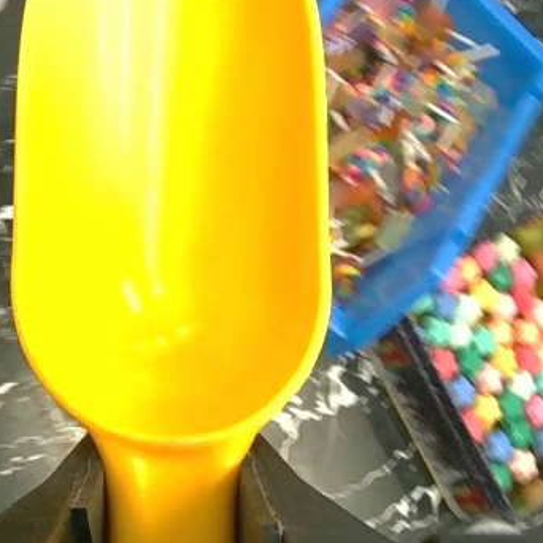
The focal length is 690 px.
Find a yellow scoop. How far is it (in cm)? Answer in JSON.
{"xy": [170, 126], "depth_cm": 13.4}
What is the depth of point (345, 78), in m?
0.472
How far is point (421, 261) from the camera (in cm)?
40.3
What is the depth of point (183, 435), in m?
0.114
